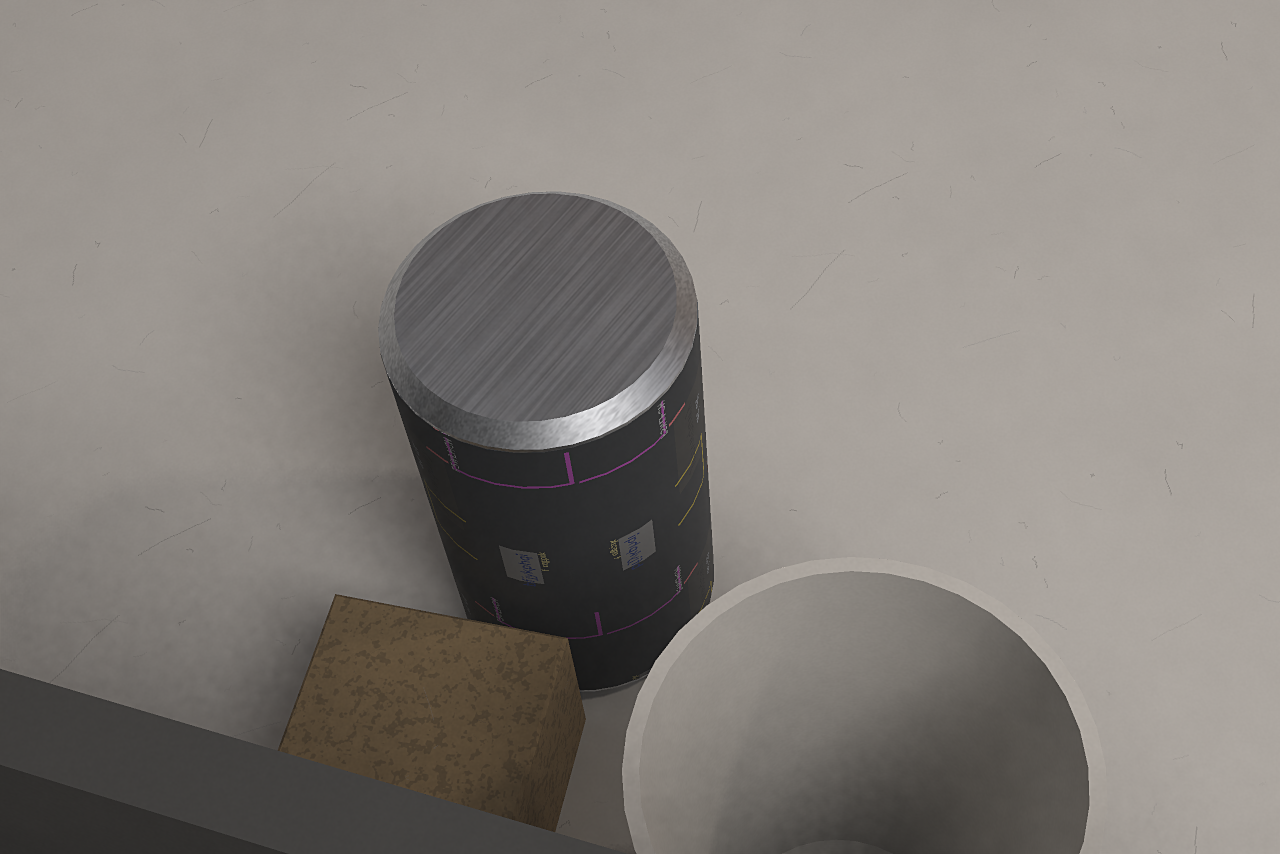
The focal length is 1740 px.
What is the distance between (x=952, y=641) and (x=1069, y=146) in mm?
242

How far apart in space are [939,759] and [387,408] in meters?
0.199

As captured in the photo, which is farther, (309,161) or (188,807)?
(309,161)

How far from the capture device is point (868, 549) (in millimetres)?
456

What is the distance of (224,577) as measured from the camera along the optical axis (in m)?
0.464

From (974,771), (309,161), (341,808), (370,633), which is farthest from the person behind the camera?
(309,161)

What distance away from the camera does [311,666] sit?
1.296 ft

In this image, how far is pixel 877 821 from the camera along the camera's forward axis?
399 mm

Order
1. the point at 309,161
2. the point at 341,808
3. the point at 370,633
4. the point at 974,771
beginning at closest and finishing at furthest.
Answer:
the point at 341,808, the point at 974,771, the point at 370,633, the point at 309,161

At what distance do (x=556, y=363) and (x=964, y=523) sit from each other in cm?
15.7

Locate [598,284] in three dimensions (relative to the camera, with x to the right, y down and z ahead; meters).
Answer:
(-0.008, -0.029, 0.355)

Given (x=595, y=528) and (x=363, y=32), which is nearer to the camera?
(x=595, y=528)

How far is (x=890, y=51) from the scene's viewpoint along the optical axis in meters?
0.553

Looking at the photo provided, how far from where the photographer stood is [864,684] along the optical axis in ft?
1.164

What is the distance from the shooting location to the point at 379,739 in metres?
0.384

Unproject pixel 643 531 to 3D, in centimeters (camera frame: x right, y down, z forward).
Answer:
(0.1, 2.3, 37.8)

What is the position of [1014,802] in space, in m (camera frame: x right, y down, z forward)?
(0.074, 0.074, 0.343)

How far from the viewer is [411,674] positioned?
392 mm

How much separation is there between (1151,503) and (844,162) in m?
0.143

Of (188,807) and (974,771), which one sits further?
(974,771)

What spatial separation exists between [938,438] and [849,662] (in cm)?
13.8

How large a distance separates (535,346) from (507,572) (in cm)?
6.3

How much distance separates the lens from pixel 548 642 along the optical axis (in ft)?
1.294
